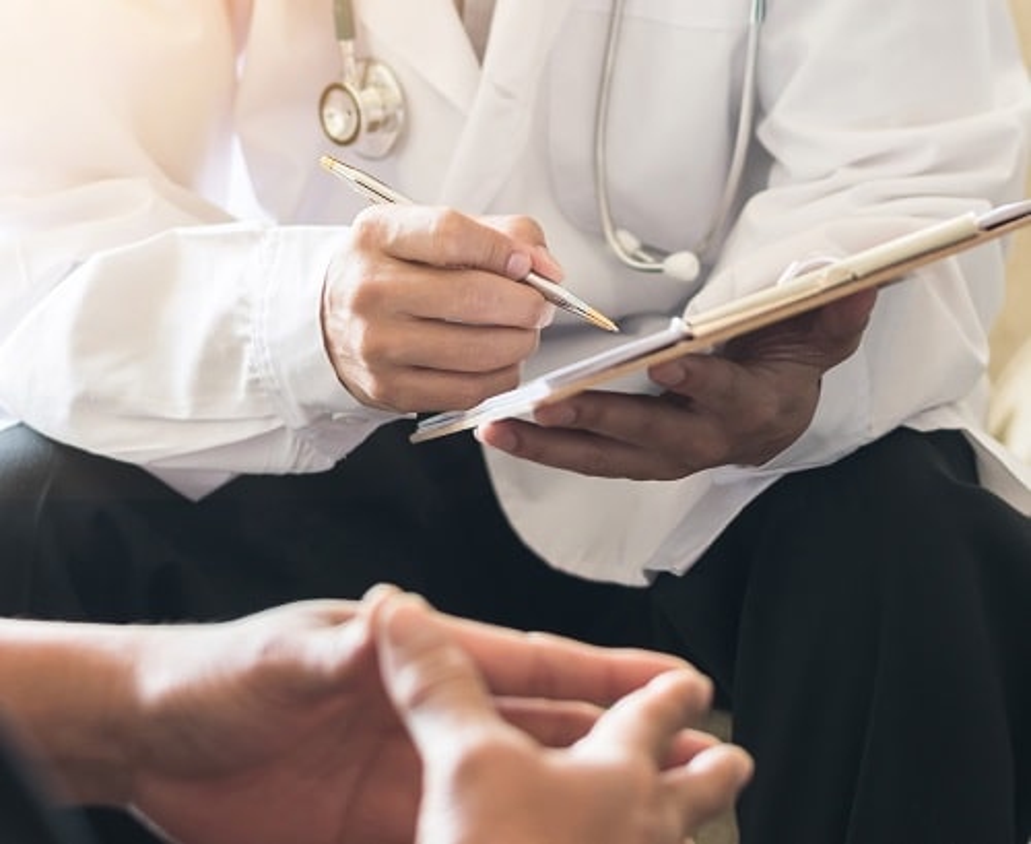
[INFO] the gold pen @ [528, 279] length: 13.6 cm
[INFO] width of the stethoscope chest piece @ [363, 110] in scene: 4.3 cm
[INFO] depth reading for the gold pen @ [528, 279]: 88.2 cm
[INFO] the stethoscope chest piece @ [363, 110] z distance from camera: 102.1 cm
